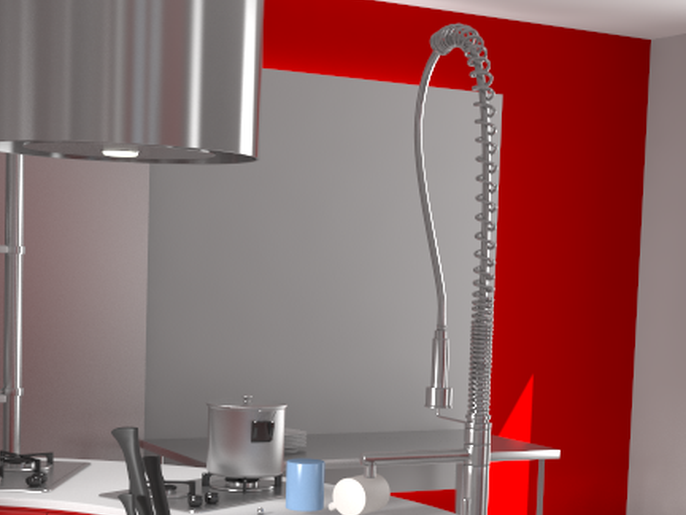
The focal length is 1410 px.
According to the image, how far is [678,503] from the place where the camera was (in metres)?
6.90

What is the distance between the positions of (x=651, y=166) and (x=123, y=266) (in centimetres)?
298

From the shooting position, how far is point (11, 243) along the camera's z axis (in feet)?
16.7

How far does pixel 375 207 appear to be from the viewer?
20.3 ft

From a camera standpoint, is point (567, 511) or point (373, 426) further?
point (567, 511)

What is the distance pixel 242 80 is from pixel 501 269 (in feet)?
12.5

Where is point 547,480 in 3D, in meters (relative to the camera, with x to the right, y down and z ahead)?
(1.03, 1.12, 7.00)

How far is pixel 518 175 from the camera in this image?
22.6 feet

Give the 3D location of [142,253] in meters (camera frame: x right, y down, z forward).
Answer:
(-0.79, -0.01, 5.60)

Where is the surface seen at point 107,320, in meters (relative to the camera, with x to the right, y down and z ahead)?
(-0.92, 0.25, 5.54)

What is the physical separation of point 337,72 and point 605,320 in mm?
1928

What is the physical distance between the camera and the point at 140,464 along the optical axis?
1.71 m

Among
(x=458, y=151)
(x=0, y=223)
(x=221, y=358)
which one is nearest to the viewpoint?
(x=0, y=223)

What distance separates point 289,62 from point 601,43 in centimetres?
173

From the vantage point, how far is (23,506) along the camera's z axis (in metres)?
3.07

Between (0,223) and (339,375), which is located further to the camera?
(339,375)

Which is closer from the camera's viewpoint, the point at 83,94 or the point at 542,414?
the point at 83,94

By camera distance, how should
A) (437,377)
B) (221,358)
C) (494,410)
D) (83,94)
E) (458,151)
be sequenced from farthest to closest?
1. (494,410)
2. (458,151)
3. (221,358)
4. (83,94)
5. (437,377)

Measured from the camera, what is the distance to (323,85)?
605cm

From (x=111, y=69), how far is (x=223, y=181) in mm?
2827

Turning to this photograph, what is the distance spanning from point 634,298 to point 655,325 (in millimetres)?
197

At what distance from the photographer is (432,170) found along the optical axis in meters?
6.31

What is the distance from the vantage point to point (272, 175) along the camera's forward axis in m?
5.94
